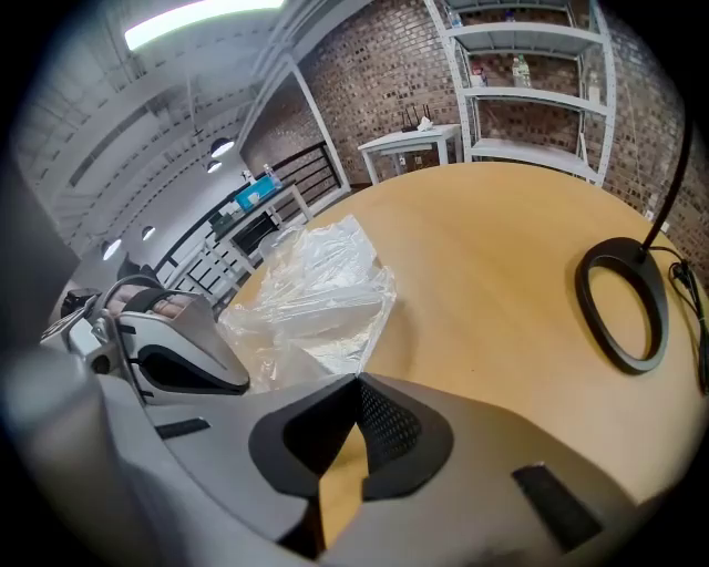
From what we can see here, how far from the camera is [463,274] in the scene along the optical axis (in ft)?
0.508

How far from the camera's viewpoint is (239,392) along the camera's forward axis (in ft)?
0.377

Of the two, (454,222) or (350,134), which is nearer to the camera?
(454,222)

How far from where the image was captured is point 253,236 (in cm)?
224.2

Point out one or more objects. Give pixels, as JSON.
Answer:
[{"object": "bag", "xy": [320, 281]}]

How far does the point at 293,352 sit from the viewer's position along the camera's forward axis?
0.522 ft

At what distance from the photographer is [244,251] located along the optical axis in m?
2.240

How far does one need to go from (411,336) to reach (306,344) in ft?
0.339

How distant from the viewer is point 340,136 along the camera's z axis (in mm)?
2087

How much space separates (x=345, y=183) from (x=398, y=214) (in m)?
3.068

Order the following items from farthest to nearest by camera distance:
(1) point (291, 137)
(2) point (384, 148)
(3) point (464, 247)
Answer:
1. (1) point (291, 137)
2. (2) point (384, 148)
3. (3) point (464, 247)

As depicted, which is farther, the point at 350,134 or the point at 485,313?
the point at 350,134

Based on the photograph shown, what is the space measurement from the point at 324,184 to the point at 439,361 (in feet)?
10.900

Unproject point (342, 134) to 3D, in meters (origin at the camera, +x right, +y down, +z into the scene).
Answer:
(-0.215, -2.360, 2.030)

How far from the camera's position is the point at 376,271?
196 millimetres

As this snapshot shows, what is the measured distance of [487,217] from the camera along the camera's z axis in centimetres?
19.0

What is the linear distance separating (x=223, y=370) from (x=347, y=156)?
3.168 metres

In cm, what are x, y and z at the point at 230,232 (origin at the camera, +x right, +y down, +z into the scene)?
(-94.9, -42.1, 105.0)
